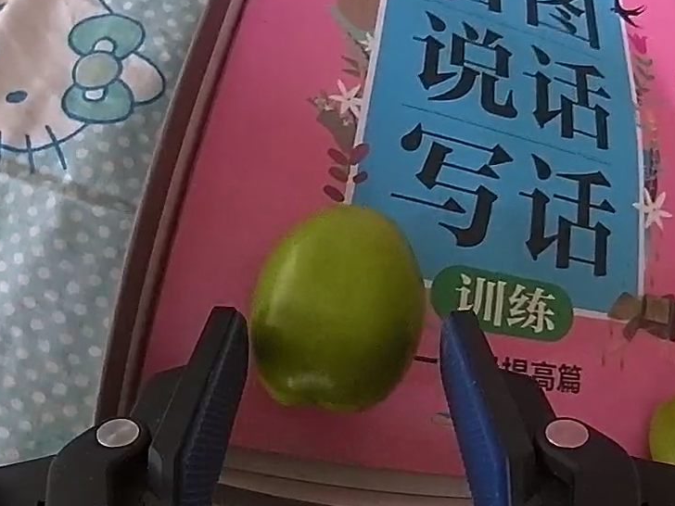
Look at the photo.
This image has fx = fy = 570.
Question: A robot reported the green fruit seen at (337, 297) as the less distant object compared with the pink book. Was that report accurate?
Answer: yes

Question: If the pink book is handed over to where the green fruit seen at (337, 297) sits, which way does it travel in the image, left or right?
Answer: left

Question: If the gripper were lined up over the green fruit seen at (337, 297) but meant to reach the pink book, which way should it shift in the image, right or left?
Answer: right

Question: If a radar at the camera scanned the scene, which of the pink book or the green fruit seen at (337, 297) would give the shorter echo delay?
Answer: the green fruit

